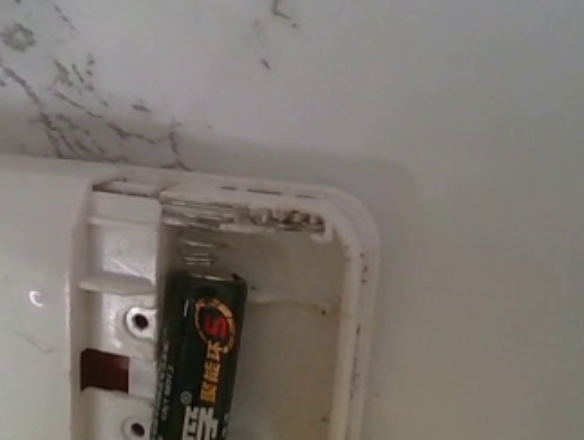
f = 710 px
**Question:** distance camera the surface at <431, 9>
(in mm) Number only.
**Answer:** 91

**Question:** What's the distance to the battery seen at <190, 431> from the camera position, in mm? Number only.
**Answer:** 89

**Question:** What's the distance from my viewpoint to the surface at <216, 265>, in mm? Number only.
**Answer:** 91

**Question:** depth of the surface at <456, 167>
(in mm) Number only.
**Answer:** 93

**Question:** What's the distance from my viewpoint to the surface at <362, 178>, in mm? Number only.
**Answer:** 96

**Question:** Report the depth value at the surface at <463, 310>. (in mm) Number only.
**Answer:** 96

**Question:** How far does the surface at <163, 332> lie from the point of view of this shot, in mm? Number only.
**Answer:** 90

